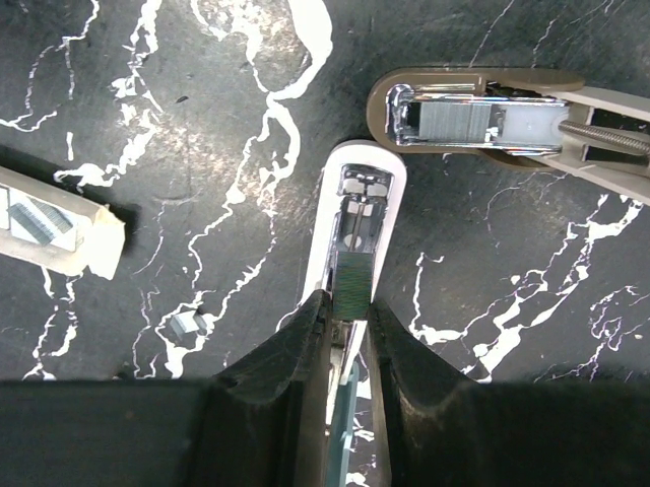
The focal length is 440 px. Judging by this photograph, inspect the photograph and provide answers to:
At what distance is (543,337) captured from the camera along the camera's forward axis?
20.1 centimetres

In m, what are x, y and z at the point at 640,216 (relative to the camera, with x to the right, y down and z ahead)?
(0.126, -0.011, 0.166)

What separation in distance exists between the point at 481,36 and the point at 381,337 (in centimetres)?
10.4

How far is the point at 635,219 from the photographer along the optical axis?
166mm

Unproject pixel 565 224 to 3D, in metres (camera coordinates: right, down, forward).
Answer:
(0.097, -0.008, 0.170)

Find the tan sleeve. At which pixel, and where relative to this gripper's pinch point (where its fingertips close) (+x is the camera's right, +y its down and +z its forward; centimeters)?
[25,213], offset (-12.5, -3.1, 3.0)

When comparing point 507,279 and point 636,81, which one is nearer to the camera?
point 636,81

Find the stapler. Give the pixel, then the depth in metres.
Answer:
[364,194], 0.158 metres

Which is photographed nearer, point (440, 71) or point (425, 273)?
point (440, 71)

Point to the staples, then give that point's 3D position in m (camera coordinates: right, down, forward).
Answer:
(351, 279), at (0.009, 0.012, 0.146)

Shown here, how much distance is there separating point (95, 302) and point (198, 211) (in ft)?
0.249

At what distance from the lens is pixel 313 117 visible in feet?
0.518

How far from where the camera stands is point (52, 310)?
0.715 feet

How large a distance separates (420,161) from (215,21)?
0.084 metres

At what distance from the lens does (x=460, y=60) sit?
143mm

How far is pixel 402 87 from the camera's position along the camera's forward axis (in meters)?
0.141

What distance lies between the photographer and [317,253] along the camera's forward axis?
0.181 metres

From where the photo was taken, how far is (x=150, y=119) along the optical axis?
0.164 meters

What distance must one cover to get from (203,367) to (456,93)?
0.588 ft

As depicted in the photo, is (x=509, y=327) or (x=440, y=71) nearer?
(x=440, y=71)
